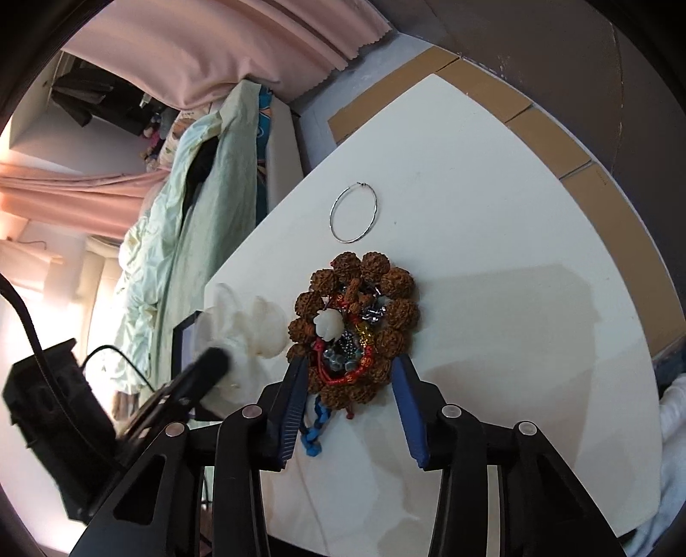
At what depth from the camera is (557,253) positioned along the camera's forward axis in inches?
3.84

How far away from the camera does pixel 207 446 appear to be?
64 mm

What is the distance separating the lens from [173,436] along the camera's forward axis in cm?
6.0

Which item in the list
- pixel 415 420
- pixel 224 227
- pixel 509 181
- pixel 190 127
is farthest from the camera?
pixel 190 127

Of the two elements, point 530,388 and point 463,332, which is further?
point 463,332

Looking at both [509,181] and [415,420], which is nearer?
[415,420]

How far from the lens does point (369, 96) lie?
0.936m

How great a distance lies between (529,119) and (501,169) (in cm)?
66.8

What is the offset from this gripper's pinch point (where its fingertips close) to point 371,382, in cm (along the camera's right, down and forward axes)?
(1.3, 1.3, 1.5)

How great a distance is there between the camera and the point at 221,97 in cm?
102.5

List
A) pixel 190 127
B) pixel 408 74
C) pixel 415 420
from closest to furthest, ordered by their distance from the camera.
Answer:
pixel 415 420, pixel 190 127, pixel 408 74

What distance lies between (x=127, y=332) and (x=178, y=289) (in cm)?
74.4

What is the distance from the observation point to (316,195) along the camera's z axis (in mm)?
240

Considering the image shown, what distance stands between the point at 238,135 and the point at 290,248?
2.384 ft

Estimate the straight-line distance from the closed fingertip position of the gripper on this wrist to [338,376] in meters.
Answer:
0.026

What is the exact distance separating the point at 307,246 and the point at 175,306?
48.7cm

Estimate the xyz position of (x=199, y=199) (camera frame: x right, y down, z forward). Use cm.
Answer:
(-41.4, -26.9, 62.9)

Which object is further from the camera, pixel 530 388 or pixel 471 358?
pixel 471 358

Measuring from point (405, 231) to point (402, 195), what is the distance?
29mm

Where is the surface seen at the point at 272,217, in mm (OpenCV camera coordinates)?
(-86, -91, 289)

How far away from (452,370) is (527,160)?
127 millimetres

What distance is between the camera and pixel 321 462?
169 millimetres

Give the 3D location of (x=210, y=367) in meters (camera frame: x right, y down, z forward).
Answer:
(-0.078, 0.042, 0.133)

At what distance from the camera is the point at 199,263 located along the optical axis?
1.544ft

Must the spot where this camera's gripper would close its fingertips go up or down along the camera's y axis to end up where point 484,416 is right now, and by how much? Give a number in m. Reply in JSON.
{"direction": "down", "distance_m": 0.024}

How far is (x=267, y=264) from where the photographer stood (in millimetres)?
273

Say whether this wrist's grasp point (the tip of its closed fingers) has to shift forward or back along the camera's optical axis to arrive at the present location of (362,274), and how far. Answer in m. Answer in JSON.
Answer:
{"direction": "forward", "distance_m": 0.026}
